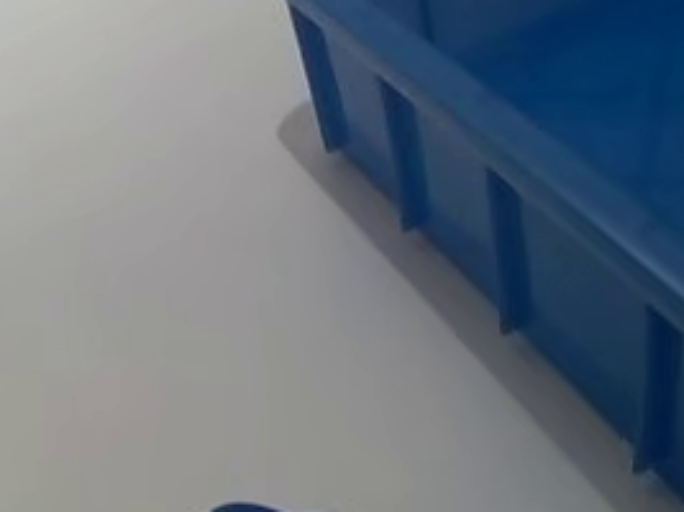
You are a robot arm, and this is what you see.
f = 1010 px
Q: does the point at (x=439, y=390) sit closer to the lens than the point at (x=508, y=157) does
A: no
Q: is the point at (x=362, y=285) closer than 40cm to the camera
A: yes
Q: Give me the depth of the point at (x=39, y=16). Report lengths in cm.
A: 38.5cm
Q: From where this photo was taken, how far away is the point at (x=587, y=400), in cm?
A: 21.9cm
